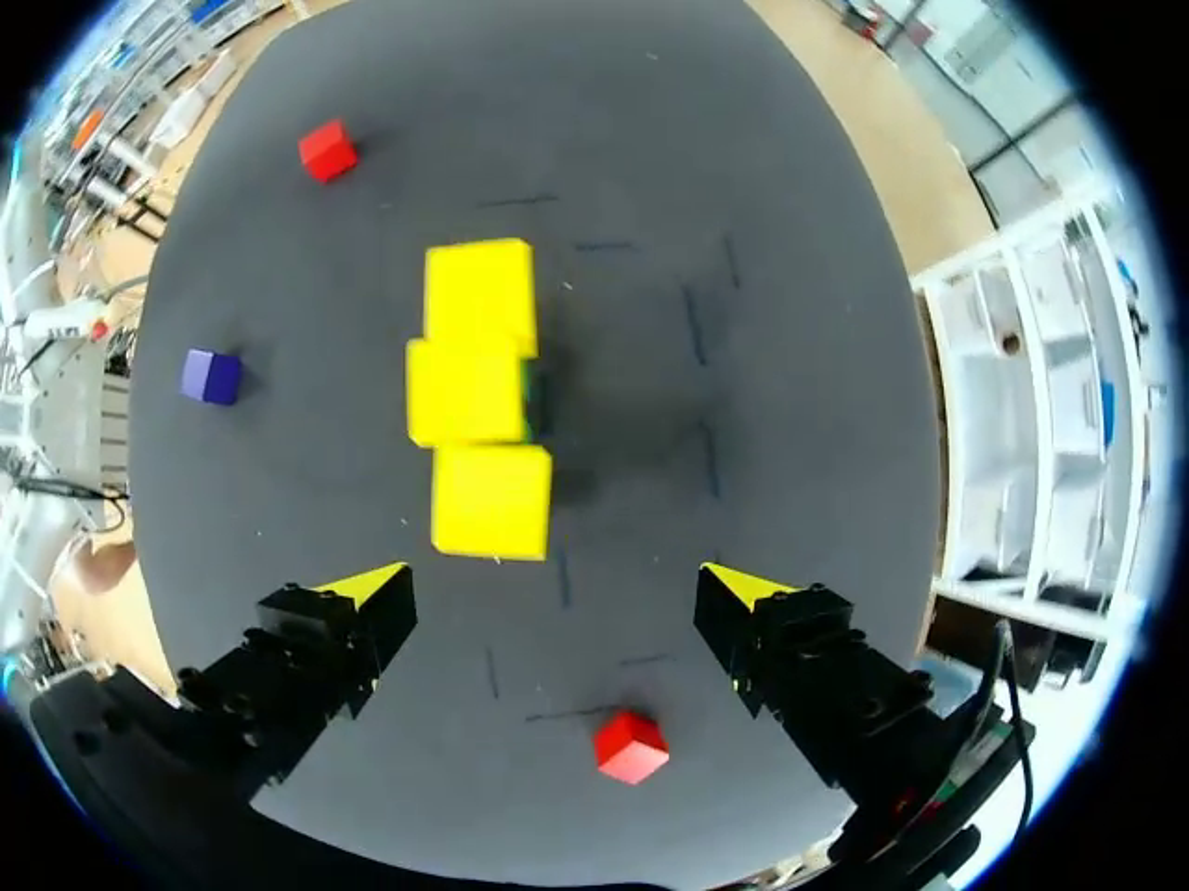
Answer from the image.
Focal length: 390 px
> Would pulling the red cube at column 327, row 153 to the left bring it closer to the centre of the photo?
no
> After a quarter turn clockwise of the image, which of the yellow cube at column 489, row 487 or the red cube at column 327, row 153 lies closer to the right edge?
the red cube
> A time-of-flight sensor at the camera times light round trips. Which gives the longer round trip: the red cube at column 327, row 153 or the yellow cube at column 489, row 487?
the red cube
